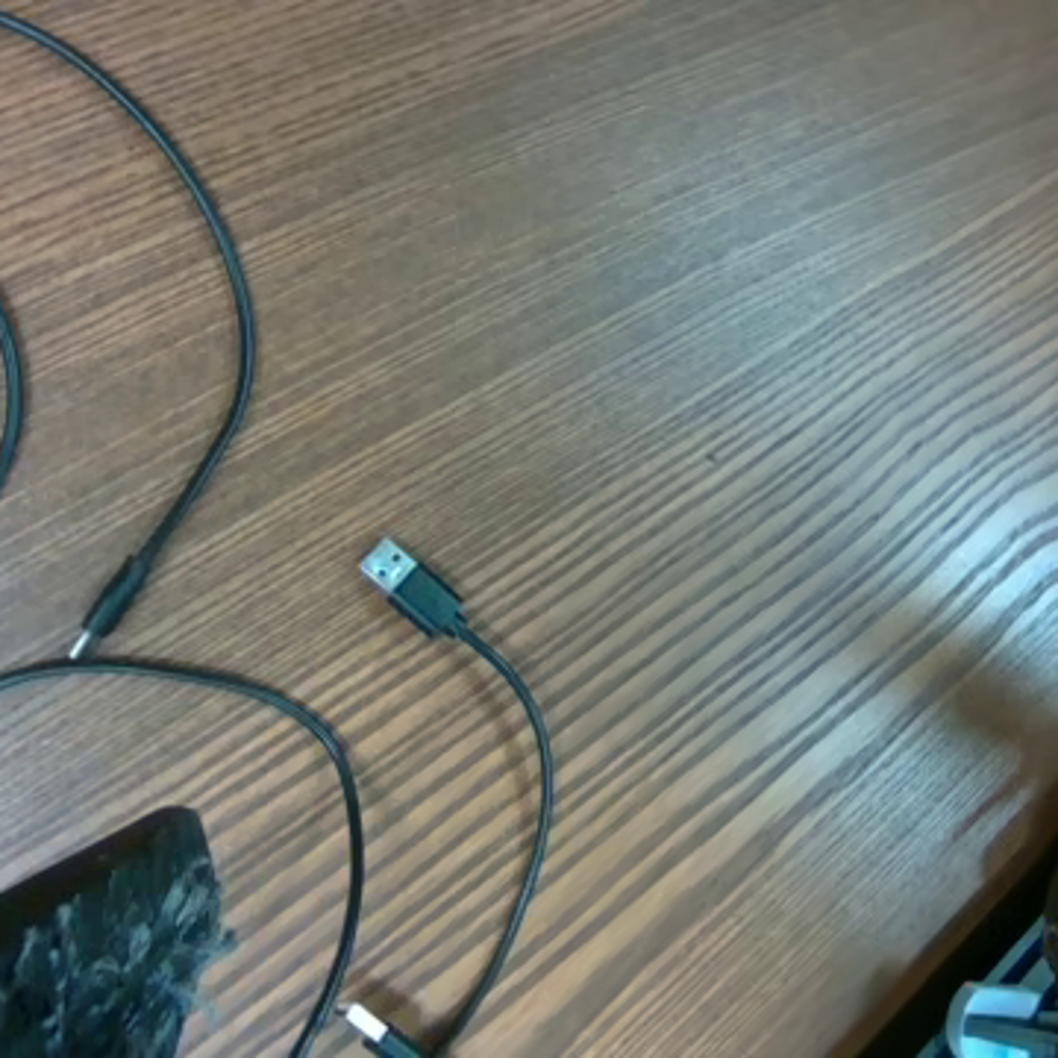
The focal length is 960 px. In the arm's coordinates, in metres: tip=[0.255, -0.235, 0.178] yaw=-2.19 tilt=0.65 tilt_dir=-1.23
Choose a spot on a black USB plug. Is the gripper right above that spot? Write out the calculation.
Black USB plug: pixel (418, 592)
Going straight down, the gripper lands at: (369, 684)
Offset right in the picture ≈ 0.012 m
Offset up in the picture ≈ 0.027 m
Picture right, in the arm's axes = (cos(yaw), sin(yaw)) = (cos(-2.19), sin(-2.19)) = (-0.580, -0.814)
Picture up, in the arm's axes = (-sin(yaw), cos(yaw)) = (0.814, -0.580)
Move = offset right * picture right + offset up * picture up = 0.012 * (-0.580, -0.814) + 0.027 * (0.814, -0.580) = (0.015, -0.025) m
New position = tip + move = (0.255, -0.235) + (0.015, -0.025) = (0.270, -0.260) m
Distance to move = sqrt(0.015^2 + (-0.025)^2) = 0.029 m
Lined up (within 0.02 m)? 0.029 >= 0.02, so no
